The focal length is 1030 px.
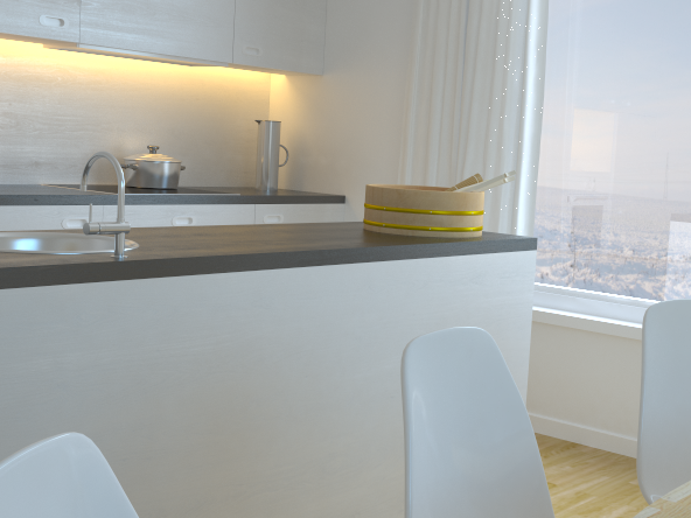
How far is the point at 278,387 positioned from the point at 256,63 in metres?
2.77

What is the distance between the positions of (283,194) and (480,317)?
2.12 meters

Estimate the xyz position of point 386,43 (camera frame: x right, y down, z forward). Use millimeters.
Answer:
(201, -1043, 4982)

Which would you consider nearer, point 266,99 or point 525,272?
point 525,272

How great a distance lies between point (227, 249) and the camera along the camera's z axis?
2.44 m

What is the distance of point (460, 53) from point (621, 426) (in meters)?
1.77

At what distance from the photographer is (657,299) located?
417 centimetres

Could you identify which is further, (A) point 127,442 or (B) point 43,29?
(B) point 43,29

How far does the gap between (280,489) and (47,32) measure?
2.40 meters

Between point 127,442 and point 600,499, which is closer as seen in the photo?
point 127,442

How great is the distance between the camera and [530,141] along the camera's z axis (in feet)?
14.4

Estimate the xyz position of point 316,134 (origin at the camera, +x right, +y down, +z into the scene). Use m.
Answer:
(-0.14, -0.64, 5.33)

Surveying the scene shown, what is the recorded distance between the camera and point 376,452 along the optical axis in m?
2.78

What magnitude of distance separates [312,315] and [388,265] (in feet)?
0.97

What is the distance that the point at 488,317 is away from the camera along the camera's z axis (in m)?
3.10

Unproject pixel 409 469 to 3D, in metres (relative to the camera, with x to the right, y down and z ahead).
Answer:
(0.10, 0.33, 1.64)

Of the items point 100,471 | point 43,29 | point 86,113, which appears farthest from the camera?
point 86,113

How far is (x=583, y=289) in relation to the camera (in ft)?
14.5

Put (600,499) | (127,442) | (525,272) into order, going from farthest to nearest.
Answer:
(600,499), (525,272), (127,442)

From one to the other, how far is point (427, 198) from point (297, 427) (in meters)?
0.86

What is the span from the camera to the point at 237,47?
486 cm

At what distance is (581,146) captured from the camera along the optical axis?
438 cm

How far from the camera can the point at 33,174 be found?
4620 millimetres
